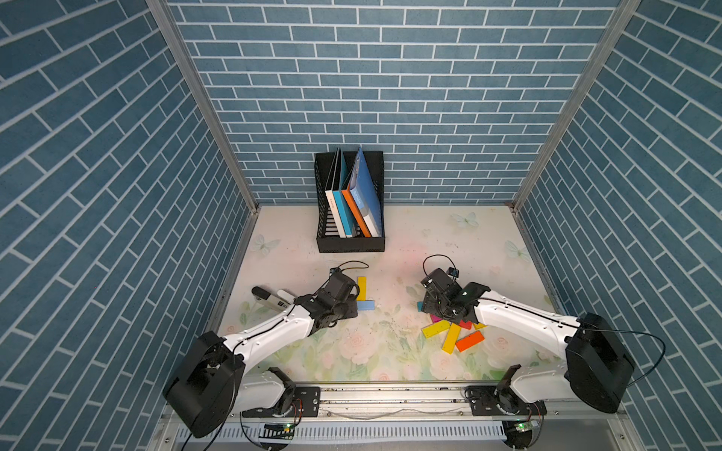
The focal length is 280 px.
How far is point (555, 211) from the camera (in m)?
1.017
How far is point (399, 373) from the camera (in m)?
0.806
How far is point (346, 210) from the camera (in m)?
0.917
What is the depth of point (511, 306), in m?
0.548
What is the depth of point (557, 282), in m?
1.019
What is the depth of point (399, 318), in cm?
91.6
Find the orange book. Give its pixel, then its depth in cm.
(366, 234), 101.3 cm
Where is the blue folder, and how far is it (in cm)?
(367, 201), 96.5 cm
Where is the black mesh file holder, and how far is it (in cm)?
(350, 208), 92.0 cm
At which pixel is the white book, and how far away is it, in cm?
(331, 196), 86.0 cm
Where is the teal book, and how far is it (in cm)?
(343, 206), 89.8 cm
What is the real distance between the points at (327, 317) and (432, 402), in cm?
41.4
